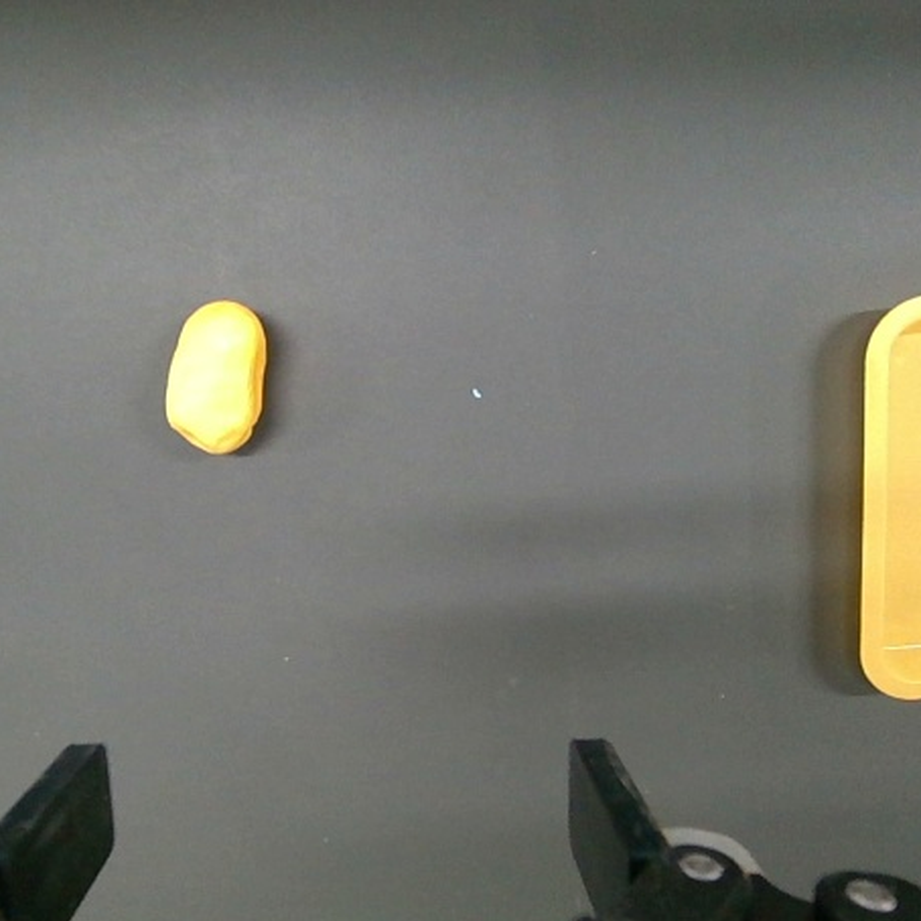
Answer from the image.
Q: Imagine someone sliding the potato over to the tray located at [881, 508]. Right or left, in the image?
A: right
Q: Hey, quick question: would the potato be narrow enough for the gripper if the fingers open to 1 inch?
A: no
